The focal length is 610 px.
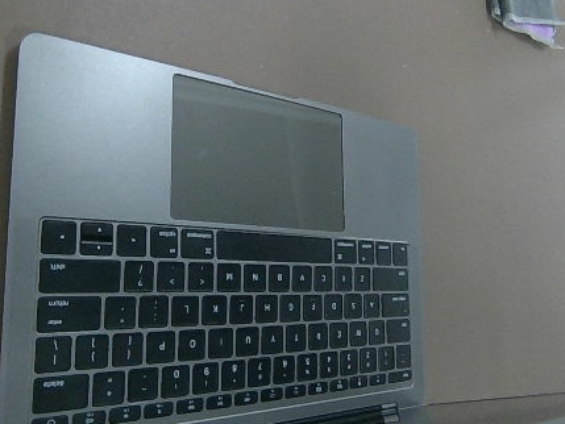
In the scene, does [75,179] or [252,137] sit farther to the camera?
[252,137]

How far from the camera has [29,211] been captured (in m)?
0.29

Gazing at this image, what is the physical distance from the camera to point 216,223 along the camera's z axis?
1.185 ft

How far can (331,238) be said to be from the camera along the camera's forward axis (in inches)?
16.49

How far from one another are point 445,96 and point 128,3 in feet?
0.98

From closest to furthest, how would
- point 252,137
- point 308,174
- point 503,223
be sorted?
point 252,137, point 308,174, point 503,223

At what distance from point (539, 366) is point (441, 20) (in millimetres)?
340

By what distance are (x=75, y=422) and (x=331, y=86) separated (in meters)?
0.28

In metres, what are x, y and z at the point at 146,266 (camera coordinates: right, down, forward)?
(-0.073, 0.030, 0.331)

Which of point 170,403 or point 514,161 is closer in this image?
point 170,403

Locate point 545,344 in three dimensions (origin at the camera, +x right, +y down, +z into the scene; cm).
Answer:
(25.7, 12.9, 60.3)

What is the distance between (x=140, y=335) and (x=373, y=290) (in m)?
0.18

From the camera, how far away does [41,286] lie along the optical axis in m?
0.29

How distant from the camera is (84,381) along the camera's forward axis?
0.997ft

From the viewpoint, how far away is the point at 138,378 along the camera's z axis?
32.2 centimetres

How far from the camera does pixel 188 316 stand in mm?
343

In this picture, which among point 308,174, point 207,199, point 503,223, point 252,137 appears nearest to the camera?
point 207,199

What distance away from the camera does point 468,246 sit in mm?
536

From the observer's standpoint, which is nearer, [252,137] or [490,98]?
[252,137]

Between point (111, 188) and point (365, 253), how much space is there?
19.4 cm

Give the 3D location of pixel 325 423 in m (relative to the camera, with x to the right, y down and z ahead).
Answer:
(0.028, 0.138, 0.402)

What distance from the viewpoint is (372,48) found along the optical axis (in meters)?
0.48

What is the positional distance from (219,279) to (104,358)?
7.9 cm
